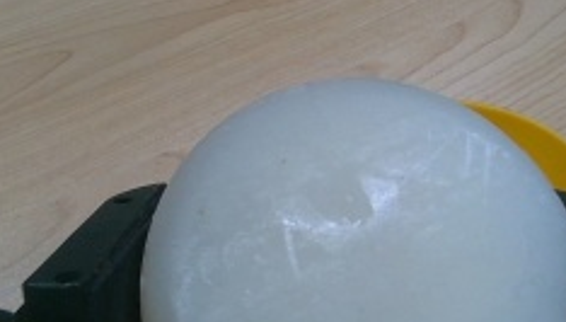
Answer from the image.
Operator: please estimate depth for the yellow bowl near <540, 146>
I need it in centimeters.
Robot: about 13.6 centimeters
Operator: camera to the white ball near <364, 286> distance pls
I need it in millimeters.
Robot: about 66 millimeters
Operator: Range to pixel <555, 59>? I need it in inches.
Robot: about 8.8 inches
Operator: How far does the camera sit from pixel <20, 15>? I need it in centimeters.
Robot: about 21.7 centimeters
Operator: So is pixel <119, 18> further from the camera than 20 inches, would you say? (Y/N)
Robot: N
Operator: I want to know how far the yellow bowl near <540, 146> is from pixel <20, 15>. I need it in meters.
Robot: about 0.199 meters
